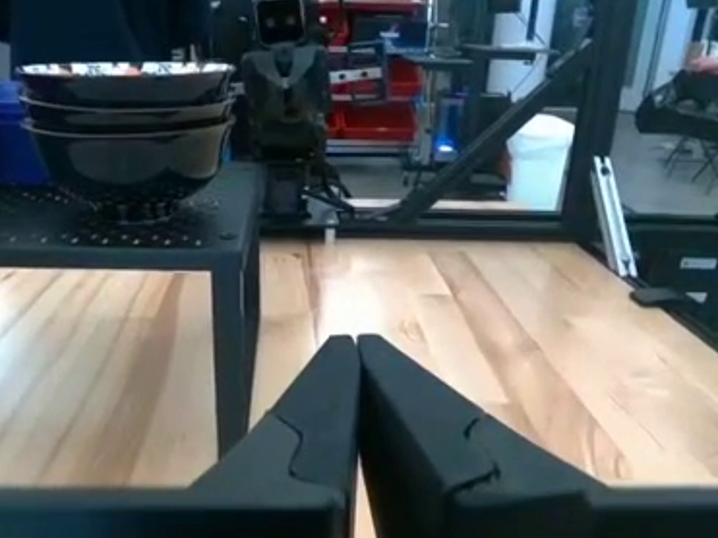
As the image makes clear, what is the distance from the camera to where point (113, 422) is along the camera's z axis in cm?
39.2

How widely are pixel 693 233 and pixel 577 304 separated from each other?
29.0 centimetres

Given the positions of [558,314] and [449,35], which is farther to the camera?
[449,35]

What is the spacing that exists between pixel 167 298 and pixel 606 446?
0.380m

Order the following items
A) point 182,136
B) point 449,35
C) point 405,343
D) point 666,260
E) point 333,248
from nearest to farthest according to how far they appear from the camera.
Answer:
point 182,136
point 405,343
point 333,248
point 666,260
point 449,35

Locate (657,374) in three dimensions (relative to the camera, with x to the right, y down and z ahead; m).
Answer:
(0.229, 0.081, 0.506)

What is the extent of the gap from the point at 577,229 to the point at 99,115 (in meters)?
0.646

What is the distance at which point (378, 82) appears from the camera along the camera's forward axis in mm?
626

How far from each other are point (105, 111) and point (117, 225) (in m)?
0.074

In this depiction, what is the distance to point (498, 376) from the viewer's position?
48.4 centimetres

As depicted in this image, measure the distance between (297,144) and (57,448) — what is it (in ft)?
1.469

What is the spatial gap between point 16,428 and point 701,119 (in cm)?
85.2

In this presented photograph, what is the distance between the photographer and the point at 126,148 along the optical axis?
11.68 inches

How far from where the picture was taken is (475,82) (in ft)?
13.992

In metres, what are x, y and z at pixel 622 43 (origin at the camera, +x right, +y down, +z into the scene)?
(0.288, -0.249, 0.713)

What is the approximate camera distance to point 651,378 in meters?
0.499

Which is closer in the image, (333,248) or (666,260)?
(333,248)

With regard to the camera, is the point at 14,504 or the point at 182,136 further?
the point at 182,136

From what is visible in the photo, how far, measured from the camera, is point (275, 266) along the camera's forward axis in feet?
2.181

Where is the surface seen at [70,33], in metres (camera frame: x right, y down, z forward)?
(-0.409, -0.334, 0.848)

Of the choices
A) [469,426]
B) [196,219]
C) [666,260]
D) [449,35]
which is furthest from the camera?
[449,35]

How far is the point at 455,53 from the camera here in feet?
13.559

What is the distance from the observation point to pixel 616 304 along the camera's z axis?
2.067 feet
